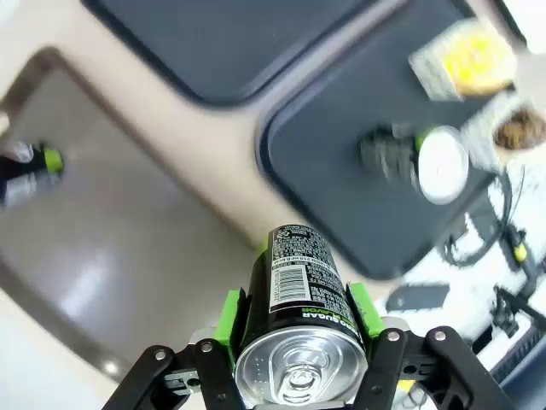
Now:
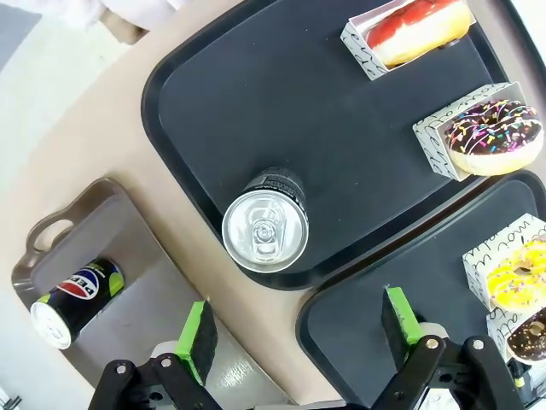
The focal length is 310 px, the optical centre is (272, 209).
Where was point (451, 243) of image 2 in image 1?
[393, 49]
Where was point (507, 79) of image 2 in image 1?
out of view
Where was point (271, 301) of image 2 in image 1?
[223, 138]
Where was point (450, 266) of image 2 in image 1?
[400, 73]
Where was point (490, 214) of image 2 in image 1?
[422, 23]
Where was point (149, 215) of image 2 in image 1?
[85, 79]
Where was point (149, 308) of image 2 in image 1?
[92, 193]
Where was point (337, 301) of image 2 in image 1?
[295, 123]
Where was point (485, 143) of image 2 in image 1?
out of view
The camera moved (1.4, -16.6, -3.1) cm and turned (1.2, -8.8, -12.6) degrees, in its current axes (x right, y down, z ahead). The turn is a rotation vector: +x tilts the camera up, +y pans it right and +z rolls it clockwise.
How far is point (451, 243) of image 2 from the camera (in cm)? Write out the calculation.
Match in image 1: (393, 49)
Lens distortion: too large to triangulate
Depth by eye ≈ 29.4 cm
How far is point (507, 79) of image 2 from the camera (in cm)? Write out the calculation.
Match in image 1: out of view, so can't triangulate
Depth by eye ≈ 23.8 cm
